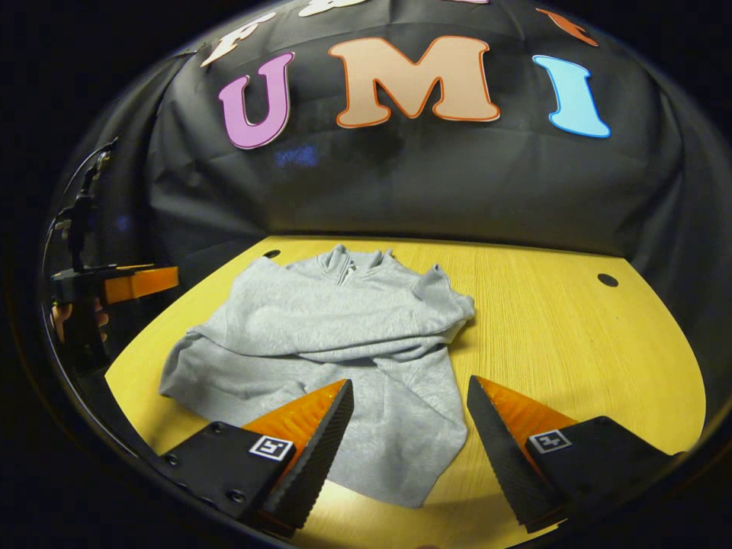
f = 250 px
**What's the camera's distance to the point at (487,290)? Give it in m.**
Approximately 0.374 m.

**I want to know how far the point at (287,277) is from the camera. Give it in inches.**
The camera is 15.4 in from the point at (287,277).

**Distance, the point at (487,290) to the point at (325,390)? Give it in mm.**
Approximately 338 mm.

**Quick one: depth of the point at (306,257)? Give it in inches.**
Approximately 24.0 in.

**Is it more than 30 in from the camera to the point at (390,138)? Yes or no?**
No.

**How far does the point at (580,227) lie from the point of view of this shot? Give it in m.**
The camera is 0.416 m from the point at (580,227).

